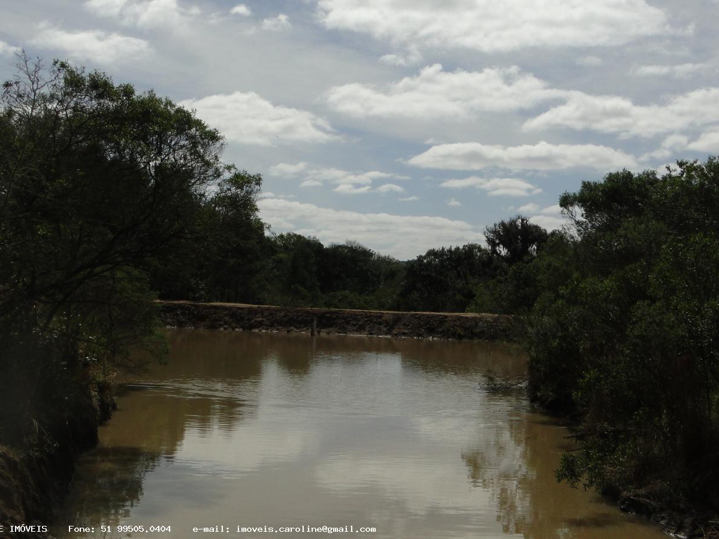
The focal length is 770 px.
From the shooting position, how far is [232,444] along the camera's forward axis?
13281mm

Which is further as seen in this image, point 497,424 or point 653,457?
point 497,424

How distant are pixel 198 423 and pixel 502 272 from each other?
18324 mm

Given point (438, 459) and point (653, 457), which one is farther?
point (438, 459)

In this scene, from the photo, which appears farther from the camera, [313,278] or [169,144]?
[313,278]

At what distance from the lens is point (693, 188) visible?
661 inches

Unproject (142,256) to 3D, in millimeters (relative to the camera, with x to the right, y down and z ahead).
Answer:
(-3391, -211, 12031)

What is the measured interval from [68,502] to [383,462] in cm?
501

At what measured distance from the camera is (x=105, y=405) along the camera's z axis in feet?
48.1

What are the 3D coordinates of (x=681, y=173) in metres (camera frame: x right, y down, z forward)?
(7.93, -2.35, 18.92)

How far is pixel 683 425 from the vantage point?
9.73m

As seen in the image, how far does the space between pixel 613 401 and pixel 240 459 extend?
579cm

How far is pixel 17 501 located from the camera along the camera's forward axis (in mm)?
7453

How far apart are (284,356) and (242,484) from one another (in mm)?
18709

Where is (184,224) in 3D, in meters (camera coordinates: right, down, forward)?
(-2.76, -0.71, 12.12)

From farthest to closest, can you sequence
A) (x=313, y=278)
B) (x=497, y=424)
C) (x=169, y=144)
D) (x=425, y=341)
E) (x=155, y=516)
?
1. (x=313, y=278)
2. (x=425, y=341)
3. (x=497, y=424)
4. (x=169, y=144)
5. (x=155, y=516)

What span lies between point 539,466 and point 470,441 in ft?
6.71

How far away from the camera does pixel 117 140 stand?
37.4 feet

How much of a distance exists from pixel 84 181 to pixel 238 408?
24.2 ft

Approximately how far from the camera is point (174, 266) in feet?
42.7

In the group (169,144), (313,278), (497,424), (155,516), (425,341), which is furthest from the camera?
(313,278)

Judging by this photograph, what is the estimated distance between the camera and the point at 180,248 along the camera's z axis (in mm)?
12398

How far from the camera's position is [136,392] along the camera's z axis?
726 inches
